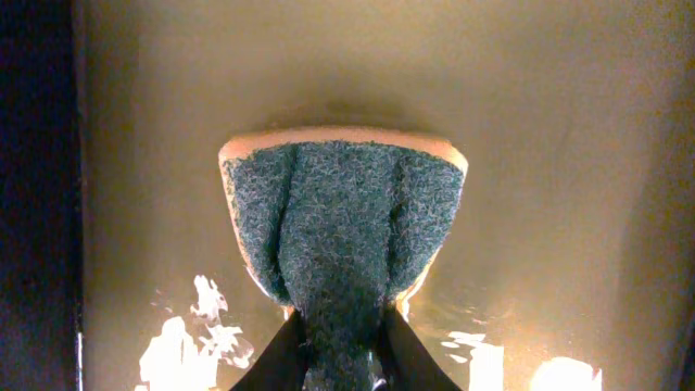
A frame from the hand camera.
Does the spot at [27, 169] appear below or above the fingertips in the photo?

The spot at [27, 169] appears above the fingertips in the photo.

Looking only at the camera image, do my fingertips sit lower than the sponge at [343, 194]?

Yes.

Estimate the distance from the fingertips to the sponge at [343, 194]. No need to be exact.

My estimate: 4 centimeters.

